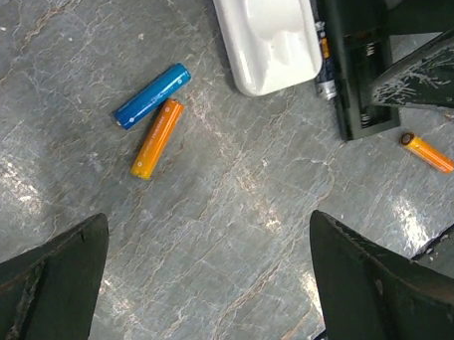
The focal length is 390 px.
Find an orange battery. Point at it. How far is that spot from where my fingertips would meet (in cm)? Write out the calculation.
Where the fingertips would meet: at (207, 225), depth ≈ 14.9 cm
Orange battery: at (165, 122), depth ≈ 19.7 cm
Ahead = object depth − fingertip depth = 19.7 − 14.9 = 4.8 cm
Right of the fingertips ≈ -2.2 cm
Down from the fingertips ≈ -4.5 cm
Total distance = √(ahead² + right² + down²) = √(4.8² + (-2.2)² + (-4.5)²) = 6.9 cm
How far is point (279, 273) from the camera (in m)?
0.243
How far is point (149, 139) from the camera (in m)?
0.197
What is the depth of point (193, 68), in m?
0.206
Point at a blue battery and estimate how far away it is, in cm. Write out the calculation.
Location: (159, 90)
Edges: (118, 123), (186, 69)
Size in pixels = √((186 − 118)² + (123 − 69)²) = 87 px
Actual size ≈ 4.3 cm
Depth = focal length × actual size / size in pixels = 390 × 4.3 / 87 = 19.3 cm
